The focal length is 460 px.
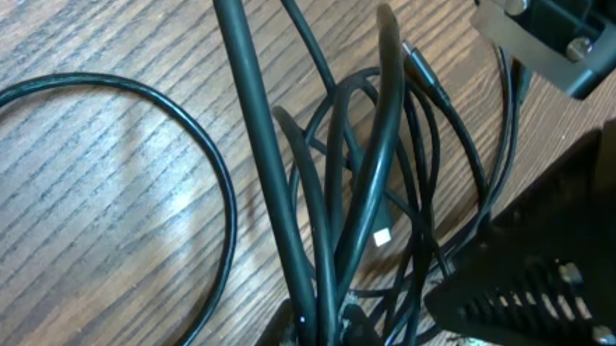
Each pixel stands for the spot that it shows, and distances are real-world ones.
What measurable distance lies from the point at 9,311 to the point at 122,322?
38 millimetres

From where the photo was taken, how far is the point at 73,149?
18.3cm

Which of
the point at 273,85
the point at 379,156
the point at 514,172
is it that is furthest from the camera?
the point at 514,172

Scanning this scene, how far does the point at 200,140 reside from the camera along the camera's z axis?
0.663 ft

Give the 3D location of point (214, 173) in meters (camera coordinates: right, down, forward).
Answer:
(-0.041, 0.000, 0.203)

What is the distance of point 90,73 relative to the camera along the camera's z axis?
0.614 feet

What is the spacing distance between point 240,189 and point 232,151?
1.8cm

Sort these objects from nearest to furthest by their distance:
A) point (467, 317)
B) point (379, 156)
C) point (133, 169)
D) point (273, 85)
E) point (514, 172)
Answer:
1. point (379, 156)
2. point (467, 317)
3. point (133, 169)
4. point (273, 85)
5. point (514, 172)

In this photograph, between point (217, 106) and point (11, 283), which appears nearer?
point (11, 283)

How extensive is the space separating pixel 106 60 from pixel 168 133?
0.128ft

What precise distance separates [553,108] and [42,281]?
0.983 ft

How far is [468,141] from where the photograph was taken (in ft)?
0.840

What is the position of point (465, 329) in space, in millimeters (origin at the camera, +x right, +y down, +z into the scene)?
(59, 59, 168)

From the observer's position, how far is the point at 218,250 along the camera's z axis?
0.650ft

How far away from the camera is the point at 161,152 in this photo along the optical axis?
196 millimetres

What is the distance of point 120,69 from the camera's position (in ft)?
0.639

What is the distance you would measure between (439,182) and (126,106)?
162 millimetres

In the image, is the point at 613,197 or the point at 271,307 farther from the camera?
the point at 271,307

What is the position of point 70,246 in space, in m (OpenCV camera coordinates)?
(-0.091, 0.028, 0.178)

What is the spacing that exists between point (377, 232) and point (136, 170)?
0.378 ft

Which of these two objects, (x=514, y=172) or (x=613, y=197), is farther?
(x=514, y=172)

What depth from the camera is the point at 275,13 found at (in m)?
0.226

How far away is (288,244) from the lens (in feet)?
0.278
